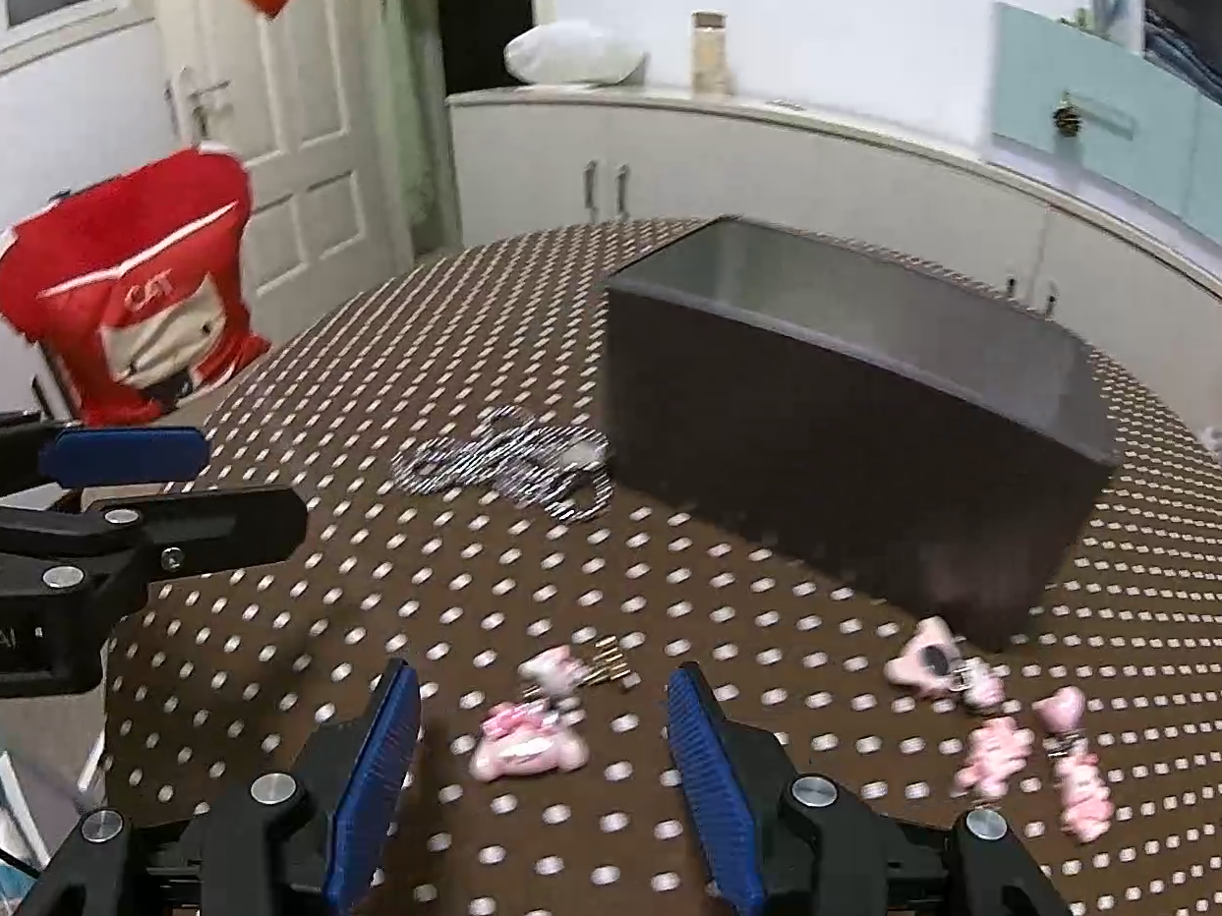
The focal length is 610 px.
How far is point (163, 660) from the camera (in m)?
0.148
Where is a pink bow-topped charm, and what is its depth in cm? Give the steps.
Position in the image: (522, 736)
Endpoints: (478, 744), (572, 731)
Apparent size = √((572 − 478)² + (744 − 731)²) = 95 px
True size ≈ 2.1 cm
Distance = focal length × true size / apparent size = 610 × 2.1 / 95 = 13.5 cm
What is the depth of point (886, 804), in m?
0.109
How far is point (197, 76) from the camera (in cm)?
111.4
